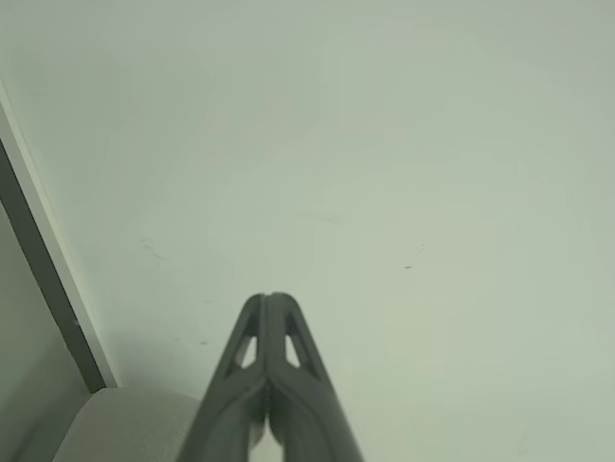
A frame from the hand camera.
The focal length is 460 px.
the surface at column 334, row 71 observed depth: 22 inches.
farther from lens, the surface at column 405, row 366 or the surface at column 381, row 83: The surface at column 405, row 366.
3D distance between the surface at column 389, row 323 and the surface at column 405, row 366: 3 inches.
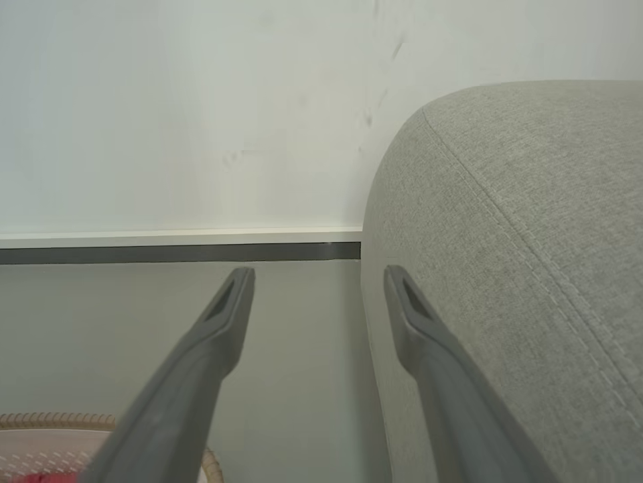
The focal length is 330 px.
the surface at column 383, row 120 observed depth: 18 inches.
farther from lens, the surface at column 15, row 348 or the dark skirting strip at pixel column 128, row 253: The dark skirting strip at pixel column 128, row 253.
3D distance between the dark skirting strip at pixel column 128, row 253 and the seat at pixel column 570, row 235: 25 inches.
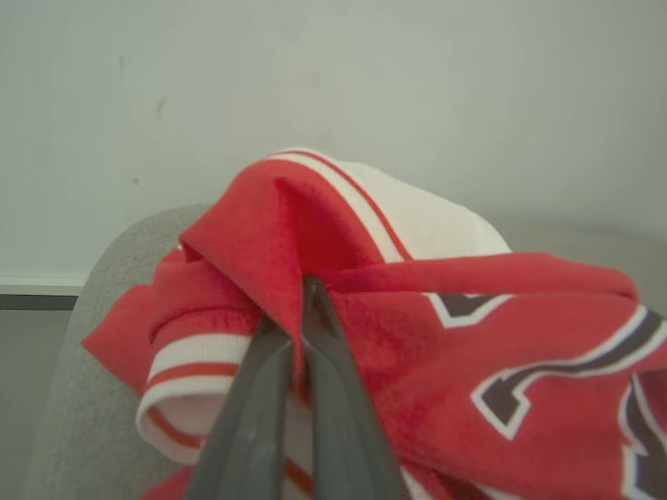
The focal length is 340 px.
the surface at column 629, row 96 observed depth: 16 inches.
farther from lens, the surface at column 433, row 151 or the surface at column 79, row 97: The surface at column 433, row 151.
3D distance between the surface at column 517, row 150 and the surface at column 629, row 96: 5 inches.
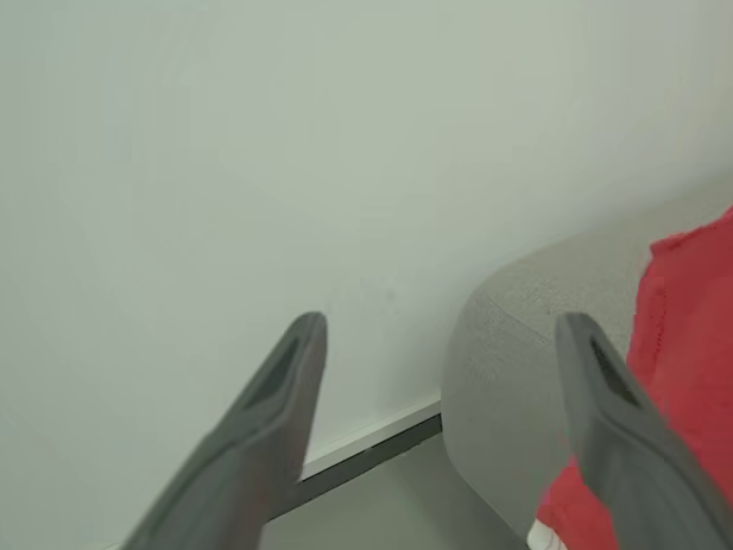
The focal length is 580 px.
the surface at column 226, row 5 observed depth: 20 inches.
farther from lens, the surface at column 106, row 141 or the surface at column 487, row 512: The surface at column 487, row 512.
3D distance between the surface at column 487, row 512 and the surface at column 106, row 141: 23 inches.
